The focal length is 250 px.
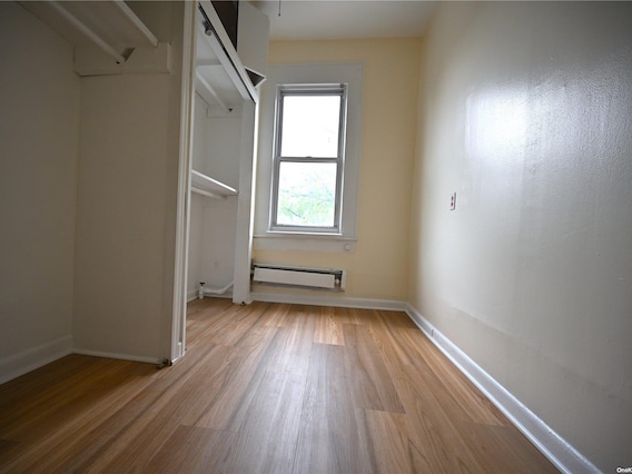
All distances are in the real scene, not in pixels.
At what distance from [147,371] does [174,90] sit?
1427 mm

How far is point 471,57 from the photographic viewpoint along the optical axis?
1.64 meters

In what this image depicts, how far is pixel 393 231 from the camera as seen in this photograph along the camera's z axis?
275cm

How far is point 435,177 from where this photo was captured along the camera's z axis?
213cm

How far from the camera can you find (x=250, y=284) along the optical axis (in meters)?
2.73

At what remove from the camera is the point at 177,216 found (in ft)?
4.11

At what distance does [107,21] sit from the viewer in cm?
106

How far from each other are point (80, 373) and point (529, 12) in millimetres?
2609

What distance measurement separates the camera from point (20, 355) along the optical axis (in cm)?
105

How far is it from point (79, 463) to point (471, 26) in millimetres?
2768

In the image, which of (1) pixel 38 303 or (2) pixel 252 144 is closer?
(1) pixel 38 303

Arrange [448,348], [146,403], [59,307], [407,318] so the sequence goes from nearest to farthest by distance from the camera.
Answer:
[146,403], [59,307], [448,348], [407,318]

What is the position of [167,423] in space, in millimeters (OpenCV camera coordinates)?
(-539, 671, 869)

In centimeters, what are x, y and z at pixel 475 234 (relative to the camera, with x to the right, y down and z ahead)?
(89, -2, 148)

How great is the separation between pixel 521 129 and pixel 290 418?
1.54 meters

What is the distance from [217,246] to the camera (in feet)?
8.83

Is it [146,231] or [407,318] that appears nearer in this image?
[146,231]

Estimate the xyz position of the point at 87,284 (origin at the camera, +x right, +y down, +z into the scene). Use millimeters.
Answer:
(-1237, 255, 1273)

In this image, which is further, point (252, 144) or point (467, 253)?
point (252, 144)

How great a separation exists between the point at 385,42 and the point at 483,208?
2350 millimetres

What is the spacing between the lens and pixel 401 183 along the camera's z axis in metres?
2.75

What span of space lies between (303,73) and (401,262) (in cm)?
234

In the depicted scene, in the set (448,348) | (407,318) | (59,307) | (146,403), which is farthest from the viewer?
(407,318)
